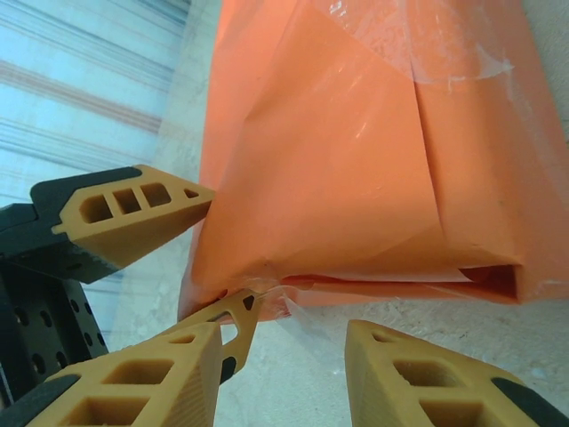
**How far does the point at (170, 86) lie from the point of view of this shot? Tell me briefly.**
Maybe 69.1 cm.

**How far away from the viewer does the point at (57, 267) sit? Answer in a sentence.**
I'd say 13.4 cm.

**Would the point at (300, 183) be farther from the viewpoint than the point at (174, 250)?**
no

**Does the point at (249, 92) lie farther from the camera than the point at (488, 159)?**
yes

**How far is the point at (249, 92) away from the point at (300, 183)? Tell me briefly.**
About 8.0 cm.

